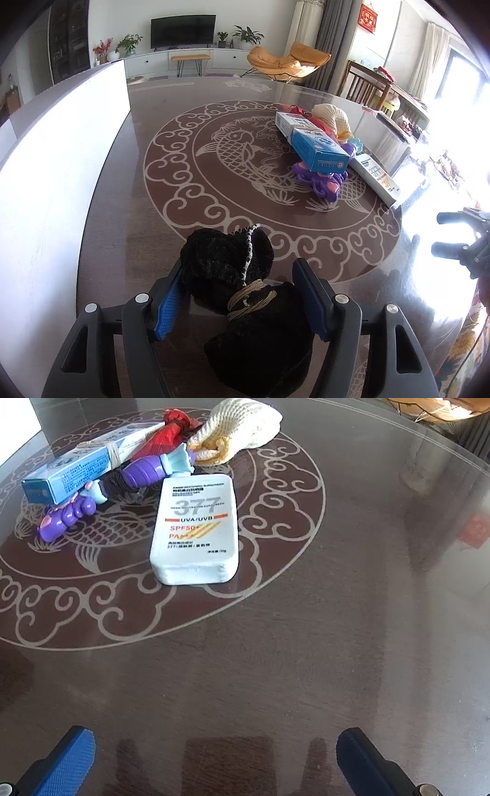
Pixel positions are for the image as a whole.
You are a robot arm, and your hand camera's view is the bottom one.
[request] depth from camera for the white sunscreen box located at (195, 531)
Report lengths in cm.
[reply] 16.3 centimeters
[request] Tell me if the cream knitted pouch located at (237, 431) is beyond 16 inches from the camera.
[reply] no
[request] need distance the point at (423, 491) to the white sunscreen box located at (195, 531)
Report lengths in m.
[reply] 0.236 meters
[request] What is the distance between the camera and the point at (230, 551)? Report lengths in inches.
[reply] 5.9 inches
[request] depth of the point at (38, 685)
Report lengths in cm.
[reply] 12.4 centimeters
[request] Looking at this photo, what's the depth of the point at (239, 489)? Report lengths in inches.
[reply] 8.3 inches
